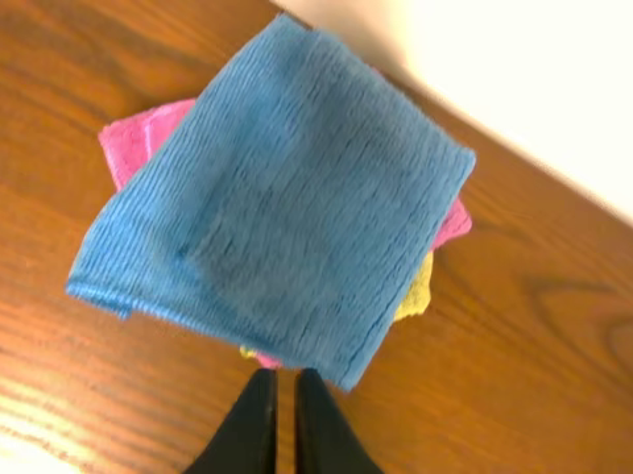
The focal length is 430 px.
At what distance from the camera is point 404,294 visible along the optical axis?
21.7cm

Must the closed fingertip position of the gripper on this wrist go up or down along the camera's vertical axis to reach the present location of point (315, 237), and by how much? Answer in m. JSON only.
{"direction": "up", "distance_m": 0.034}

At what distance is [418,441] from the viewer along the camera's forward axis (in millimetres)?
335

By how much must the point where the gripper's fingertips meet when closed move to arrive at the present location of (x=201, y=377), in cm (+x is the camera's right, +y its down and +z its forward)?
(-7.0, 6.1, 18.9)

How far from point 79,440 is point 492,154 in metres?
0.383

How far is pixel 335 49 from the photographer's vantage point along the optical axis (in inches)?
8.41

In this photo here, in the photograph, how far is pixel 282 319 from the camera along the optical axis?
200 mm

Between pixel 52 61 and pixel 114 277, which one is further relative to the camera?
pixel 52 61

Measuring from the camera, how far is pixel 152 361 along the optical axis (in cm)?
27.3

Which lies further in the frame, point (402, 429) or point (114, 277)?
point (402, 429)

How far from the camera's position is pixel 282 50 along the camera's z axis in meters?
0.207

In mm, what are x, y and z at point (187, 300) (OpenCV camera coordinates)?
(-56, 28, 181)

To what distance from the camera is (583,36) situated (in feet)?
0.976

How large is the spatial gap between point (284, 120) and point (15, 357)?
0.217m

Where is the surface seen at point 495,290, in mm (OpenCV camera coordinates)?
(149, 45, 373)

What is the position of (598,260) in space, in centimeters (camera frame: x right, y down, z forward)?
(25.9, 2.1, 41.5)

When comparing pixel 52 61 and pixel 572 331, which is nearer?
pixel 52 61

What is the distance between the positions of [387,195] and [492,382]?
231mm

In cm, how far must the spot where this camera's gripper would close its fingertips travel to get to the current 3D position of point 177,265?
10.1

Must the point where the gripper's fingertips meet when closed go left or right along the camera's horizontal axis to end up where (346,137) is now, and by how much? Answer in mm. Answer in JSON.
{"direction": "right", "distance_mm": 23}

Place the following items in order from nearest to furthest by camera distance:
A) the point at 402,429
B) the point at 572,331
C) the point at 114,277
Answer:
the point at 114,277
the point at 402,429
the point at 572,331

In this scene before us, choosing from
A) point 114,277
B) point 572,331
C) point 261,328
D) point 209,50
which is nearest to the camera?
point 114,277

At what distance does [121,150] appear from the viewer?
9.44 inches

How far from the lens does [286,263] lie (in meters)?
0.202

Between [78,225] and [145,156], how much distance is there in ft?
0.233

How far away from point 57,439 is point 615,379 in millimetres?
459

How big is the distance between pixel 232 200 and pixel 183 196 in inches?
0.88
